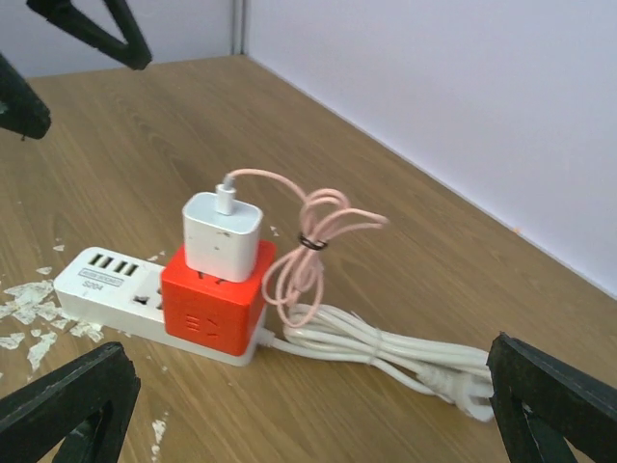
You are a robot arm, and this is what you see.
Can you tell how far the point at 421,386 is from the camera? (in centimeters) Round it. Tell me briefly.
Somewhere near 29cm.

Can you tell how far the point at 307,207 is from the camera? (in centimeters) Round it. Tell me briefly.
Somewhere near 20cm.

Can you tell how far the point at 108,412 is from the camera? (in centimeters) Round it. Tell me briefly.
Somewhere near 8cm.

